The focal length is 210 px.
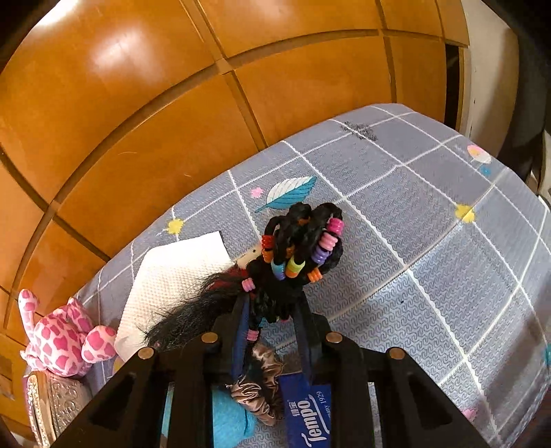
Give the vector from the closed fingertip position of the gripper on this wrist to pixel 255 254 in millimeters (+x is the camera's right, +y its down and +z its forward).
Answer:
(-14, -24, 52)

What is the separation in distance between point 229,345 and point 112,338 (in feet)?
0.810

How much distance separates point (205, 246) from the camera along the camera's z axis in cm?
23.5

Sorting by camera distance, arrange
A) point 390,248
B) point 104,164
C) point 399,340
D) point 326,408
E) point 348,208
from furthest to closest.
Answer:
point 104,164, point 348,208, point 390,248, point 399,340, point 326,408

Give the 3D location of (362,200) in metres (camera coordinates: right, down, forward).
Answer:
(0.102, -0.045, 0.217)

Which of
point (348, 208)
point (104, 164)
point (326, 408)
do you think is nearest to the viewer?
point (326, 408)

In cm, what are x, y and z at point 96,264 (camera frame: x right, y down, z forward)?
(-37.5, 5.1, 33.9)

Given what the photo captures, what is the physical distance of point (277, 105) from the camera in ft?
1.017

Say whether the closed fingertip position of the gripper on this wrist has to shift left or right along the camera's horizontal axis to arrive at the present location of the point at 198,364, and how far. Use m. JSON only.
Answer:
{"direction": "left", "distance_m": 0.026}

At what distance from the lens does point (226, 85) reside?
0.839 ft

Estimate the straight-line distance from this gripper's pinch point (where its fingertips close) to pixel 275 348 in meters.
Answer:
0.064

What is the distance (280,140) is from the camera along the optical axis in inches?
14.19

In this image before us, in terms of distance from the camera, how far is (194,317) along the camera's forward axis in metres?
0.114

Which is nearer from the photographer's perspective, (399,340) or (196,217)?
(399,340)

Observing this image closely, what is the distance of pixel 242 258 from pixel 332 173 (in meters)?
0.159

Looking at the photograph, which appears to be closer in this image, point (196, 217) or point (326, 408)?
point (326, 408)

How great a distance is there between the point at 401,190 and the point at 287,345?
8.08 inches

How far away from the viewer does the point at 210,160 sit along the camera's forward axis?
1.088ft

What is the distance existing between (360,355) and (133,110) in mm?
360

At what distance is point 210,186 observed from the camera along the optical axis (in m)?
0.314

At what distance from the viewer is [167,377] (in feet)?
0.201

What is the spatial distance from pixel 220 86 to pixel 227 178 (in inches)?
5.90

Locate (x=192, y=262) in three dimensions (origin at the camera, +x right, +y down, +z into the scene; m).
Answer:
(-0.085, 0.024, 0.218)

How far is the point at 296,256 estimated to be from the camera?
0.303 feet

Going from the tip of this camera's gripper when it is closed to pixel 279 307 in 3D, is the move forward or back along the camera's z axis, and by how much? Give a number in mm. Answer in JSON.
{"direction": "back", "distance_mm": 23}

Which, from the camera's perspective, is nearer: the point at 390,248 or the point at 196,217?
the point at 390,248

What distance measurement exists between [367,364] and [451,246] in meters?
0.172
